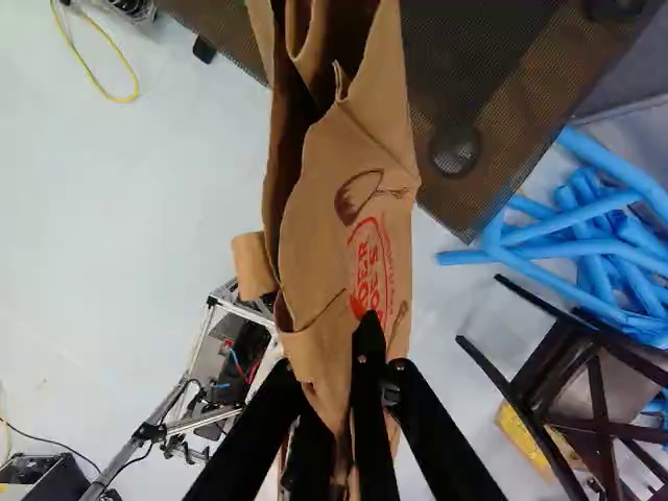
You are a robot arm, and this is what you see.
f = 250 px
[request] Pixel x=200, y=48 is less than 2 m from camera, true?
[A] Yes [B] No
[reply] A
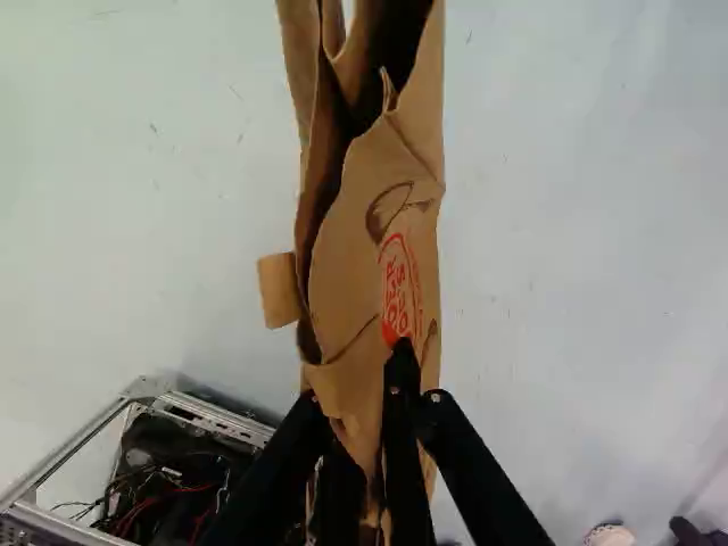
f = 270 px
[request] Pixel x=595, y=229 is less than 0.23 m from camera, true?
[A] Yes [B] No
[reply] B
